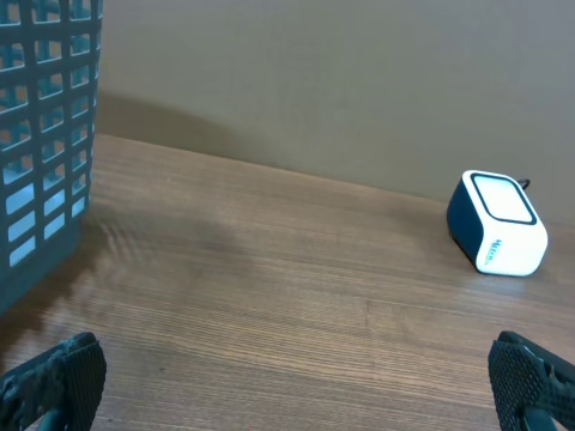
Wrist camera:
From the wrist cam's point of view, where is the basket at <6, 52> relative to the gripper's aim, horizontally and vertically?
a: 6.5 inches left, 2.4 inches down
b: 6.5 inches right, 2.4 inches down
c: 6.5 inches right, 2.4 inches up
d: 6.5 inches left, 2.4 inches up
Answer: d: 6.5 inches left, 2.4 inches up
fingertips to the basket at <6, 52>, forward component along the gripper's axis only?
a: 2.2 inches
b: 3.1 inches
c: 6.5 inches
d: 4.5 inches
Answer: c: 6.5 inches
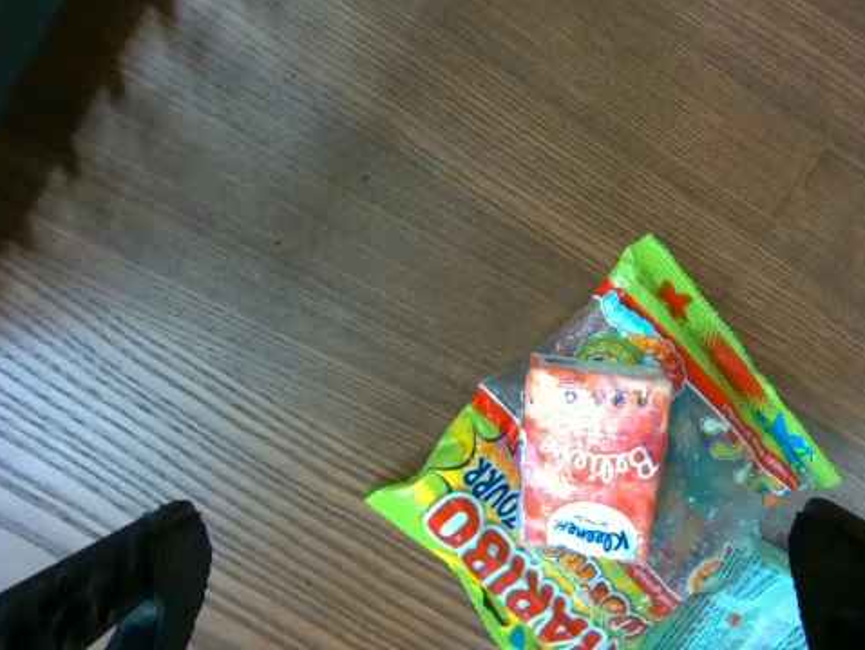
From the wrist cam's point of view, where is the Haribo bag at <560, 598> relative to the gripper's aim, horizontally and vertically?
a: 1.0 inches right, 5.6 inches up
b: 1.0 inches left, 5.6 inches down
c: 1.0 inches left, 5.6 inches up
d: 1.0 inches right, 5.6 inches down
Answer: d: 1.0 inches right, 5.6 inches down
fingertips to the Haribo bag at <560, 598>, forward component along the gripper's axis only?
a: 2.7 inches
b: 4.0 inches
Answer: b: 4.0 inches
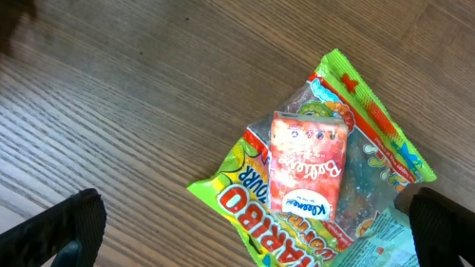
From the wrist cam's point of view, where is the Haribo bag at <289, 239> relative to the gripper's aim, horizontally and vertically?
a: 1.0 inches right, 5.6 inches up
b: 1.0 inches right, 5.6 inches down
c: 1.0 inches left, 5.6 inches up
d: 1.0 inches left, 5.6 inches down
Answer: b: 1.0 inches right, 5.6 inches down
fingertips to the Haribo bag at <289, 239>, forward component along the gripper's axis only?
a: 4.0 inches
b: 6.3 inches
c: 9.9 inches
Answer: a: 4.0 inches
